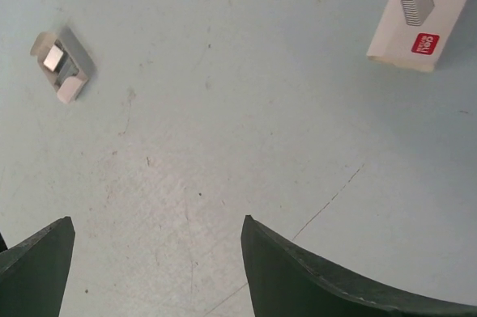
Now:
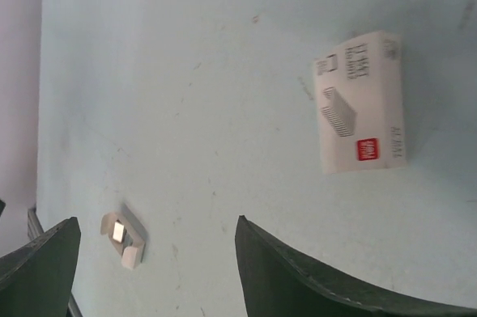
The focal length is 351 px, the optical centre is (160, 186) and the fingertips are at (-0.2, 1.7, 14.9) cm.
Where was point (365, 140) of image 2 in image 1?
[428, 35]
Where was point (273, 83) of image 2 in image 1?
out of view
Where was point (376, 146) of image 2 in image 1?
[434, 43]
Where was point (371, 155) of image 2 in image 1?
[425, 50]
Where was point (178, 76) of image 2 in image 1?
out of view
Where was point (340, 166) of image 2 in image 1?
[390, 52]
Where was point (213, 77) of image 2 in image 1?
out of view
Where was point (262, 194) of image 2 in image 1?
[271, 60]
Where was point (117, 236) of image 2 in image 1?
[50, 63]
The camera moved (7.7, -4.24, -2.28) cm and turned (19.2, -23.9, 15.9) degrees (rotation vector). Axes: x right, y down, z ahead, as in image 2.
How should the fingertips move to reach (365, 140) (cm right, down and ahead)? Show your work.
Match in image 1: (428, 35)
Lens distortion: small
Corrected for the turn = (428, 35) rotated by (-19.2, 23.9, -15.9) degrees = (636, 8)
Disparity in x = 636 − 365 = 271 px
Pixels from centre = 636 − 160 = 476 px
Depth = (focal length × move right − pixels from centre × move ahead) ÷ disparity = (351 × 7.7 − 476 × (-2.28)) ÷ 271 = (2702.7 − (-1085.28)) ÷ 271 = 3787.98 ÷ 271 = 14.0 cm
Right of the camera = (x − centre x) × depth ÷ focal length = (365 − 160) × 14.0 ÷ 351 = 8.2 cm
Down from the camera = (y − centre y) × depth ÷ focal length = (140 − 186) × 14.0 ÷ 351 = -1.8 cm
From the fingertips = (right, down, depth) − fingertips = (8.2, -1.8, 14.0) − (-0.2, 1.7, 14.9) = (8.4, -3.5, -0.9) cm
Between the fingers? no
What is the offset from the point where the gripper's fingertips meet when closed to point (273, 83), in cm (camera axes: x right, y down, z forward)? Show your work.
Match in image 1: out of view, so can't triangulate
Depth by eye ≈ 20.0 cm
Right of the camera = (x − centre x) × depth ÷ focal length = (273 − 160) × 20.0 ÷ 351 = 6.4 cm
Down from the camera = (y − centre y) × depth ÷ focal length = (83 − 186) × 20.0 ÷ 351 = -5.9 cm
From the fingertips = (right, down, depth) − fingertips = (6.4, -5.9, 20.0) − (-0.2, 1.7, 14.9) = (6.6, -7.6, 5.1) cm
Between the fingers? no
